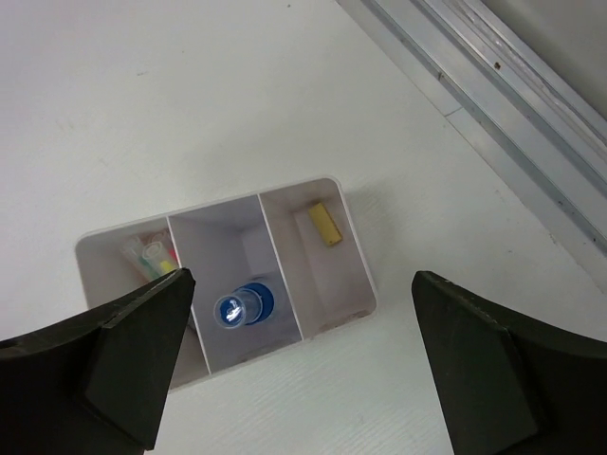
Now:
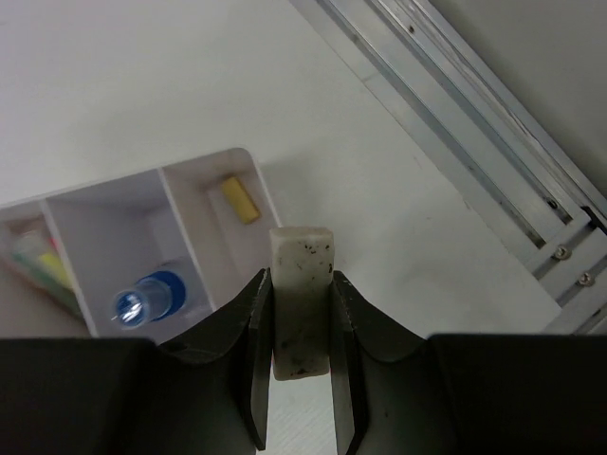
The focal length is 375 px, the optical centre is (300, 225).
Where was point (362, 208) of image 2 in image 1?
[441, 237]
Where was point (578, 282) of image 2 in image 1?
out of view
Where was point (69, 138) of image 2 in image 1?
[183, 166]
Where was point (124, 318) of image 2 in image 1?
[227, 318]
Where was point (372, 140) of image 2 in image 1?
[453, 173]
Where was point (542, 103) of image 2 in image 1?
out of view
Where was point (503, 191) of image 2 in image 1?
[597, 227]
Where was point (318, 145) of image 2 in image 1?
[399, 176]
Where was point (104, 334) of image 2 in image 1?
[206, 331]
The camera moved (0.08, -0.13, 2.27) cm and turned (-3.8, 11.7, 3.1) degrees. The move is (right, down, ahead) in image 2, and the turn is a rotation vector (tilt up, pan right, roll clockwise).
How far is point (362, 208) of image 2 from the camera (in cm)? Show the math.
Same point in image 1: (441, 237)
Lens distortion: small
Corrected for the turn = (441, 237) rotated by (3.8, -11.7, -3.1) degrees = (359, 207)
Shift in x = 359 - 362 = -3 px, too small to triangulate
Depth by eye ~ 28.4 cm
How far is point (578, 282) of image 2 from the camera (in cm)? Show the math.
Same point in image 1: out of view, so can't triangulate
Depth by eye ~ 30.1 cm
